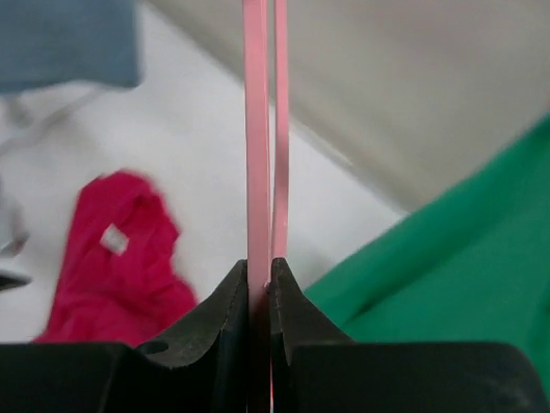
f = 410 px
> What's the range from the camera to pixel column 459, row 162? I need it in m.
0.619 meters
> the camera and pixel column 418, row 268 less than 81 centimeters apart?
yes
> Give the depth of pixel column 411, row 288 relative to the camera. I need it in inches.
17.4 inches
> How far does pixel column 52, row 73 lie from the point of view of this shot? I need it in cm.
42.5 centimeters
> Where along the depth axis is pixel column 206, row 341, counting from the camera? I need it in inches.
3.0 inches
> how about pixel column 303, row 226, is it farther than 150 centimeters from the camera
no
